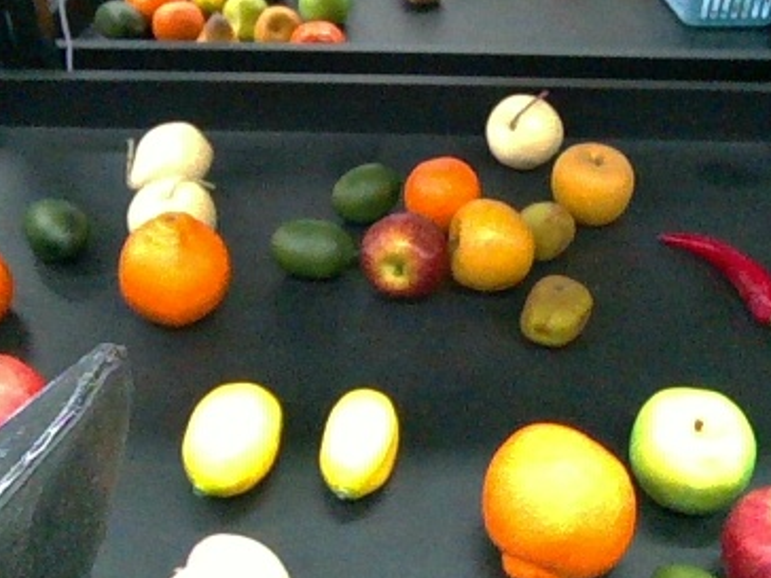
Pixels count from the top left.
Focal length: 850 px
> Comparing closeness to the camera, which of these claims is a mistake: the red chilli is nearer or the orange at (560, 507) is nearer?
the red chilli is nearer
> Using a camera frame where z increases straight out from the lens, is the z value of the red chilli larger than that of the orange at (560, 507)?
yes
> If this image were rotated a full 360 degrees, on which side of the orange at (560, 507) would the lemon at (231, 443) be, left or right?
left
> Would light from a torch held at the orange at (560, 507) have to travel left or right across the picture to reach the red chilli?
right
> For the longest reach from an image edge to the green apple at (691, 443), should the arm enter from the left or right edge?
left
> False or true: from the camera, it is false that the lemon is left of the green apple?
false
